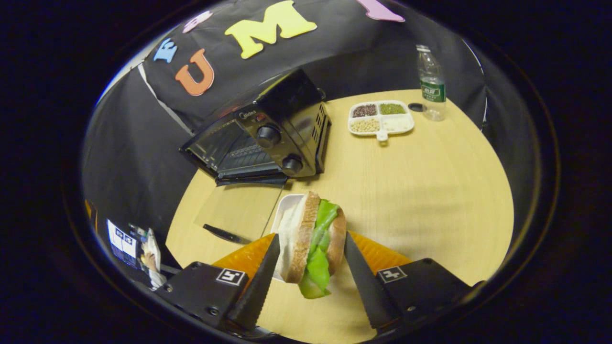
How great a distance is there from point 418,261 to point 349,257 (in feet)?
0.205

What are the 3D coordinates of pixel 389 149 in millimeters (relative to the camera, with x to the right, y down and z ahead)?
(159, -56, 262)

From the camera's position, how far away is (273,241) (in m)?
0.127

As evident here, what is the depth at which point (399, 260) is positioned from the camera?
7.8 centimetres

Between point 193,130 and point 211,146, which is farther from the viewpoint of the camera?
point 193,130

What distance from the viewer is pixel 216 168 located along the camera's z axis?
401mm

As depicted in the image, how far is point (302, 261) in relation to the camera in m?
0.105

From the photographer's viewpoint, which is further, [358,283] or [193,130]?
[193,130]

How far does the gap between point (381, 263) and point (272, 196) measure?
267mm

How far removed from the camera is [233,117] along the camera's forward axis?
192 mm

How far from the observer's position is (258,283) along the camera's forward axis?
6.7cm

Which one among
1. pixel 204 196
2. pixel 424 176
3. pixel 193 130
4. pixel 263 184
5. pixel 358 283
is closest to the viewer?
pixel 358 283

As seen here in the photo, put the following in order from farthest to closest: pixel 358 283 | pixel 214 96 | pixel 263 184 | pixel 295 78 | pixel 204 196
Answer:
pixel 214 96 → pixel 204 196 → pixel 263 184 → pixel 295 78 → pixel 358 283

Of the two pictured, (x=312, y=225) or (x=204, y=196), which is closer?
(x=312, y=225)

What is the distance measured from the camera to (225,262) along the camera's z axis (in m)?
0.082

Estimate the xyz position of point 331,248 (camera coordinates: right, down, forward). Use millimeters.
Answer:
(21, 69, 114)

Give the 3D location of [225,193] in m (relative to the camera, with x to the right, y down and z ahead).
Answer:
(-0.236, 0.062, 0.405)

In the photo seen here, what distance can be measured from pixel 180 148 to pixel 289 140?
1.089 ft

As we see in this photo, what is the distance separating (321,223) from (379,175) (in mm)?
166

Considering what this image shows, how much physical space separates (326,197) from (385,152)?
0.148 meters

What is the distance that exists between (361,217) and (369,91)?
523mm

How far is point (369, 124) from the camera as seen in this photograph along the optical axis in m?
0.314

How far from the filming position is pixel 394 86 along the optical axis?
0.413m
